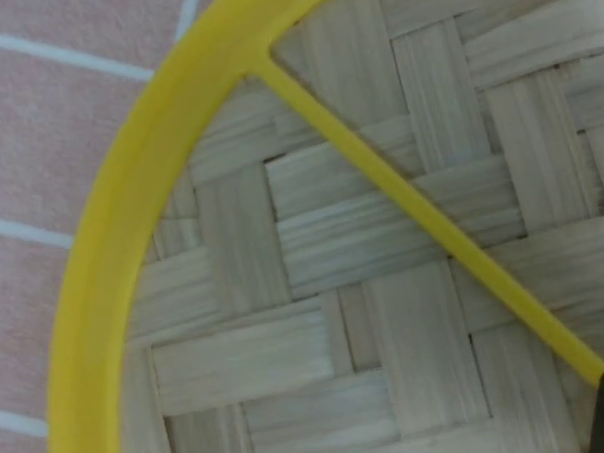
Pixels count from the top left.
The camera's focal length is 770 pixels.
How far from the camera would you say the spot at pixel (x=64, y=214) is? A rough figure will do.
It's 18 centimeters away.
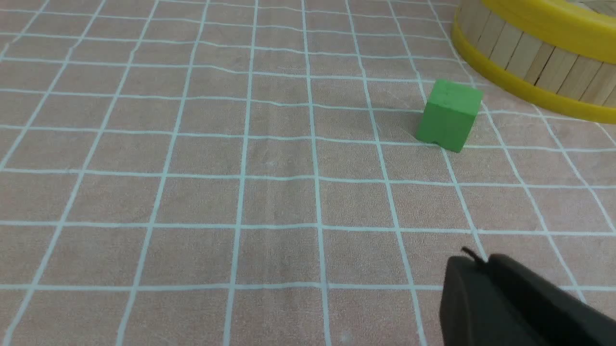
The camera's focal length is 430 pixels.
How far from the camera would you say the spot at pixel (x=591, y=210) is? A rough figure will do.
It's 29 centimeters away.
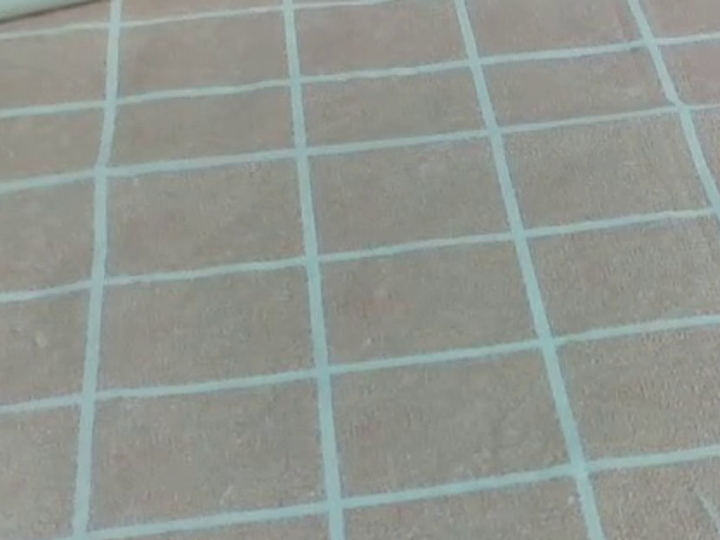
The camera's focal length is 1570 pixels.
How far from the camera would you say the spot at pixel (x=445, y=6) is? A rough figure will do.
It's 47 centimeters away.
